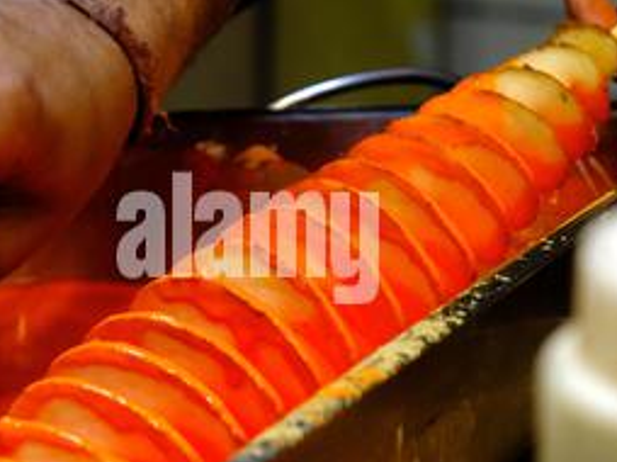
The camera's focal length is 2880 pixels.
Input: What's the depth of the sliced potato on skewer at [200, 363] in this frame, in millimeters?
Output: ~807 millimeters
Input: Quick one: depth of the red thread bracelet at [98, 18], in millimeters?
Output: ~923 millimeters
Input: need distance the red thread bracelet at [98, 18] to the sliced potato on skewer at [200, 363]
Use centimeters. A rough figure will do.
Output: ~16 centimeters
